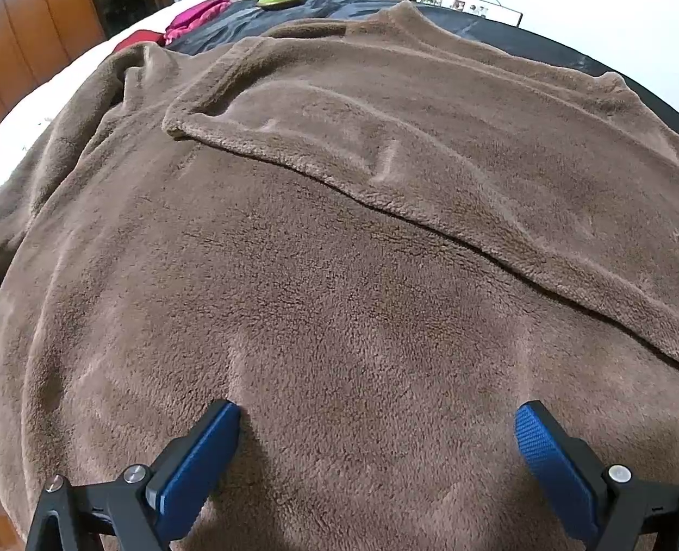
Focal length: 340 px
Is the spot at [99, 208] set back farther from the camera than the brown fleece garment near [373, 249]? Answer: Yes
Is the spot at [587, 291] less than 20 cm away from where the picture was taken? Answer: Yes
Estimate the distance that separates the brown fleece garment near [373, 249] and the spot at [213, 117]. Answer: 14.6 cm
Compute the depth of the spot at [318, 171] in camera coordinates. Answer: 14.8 cm
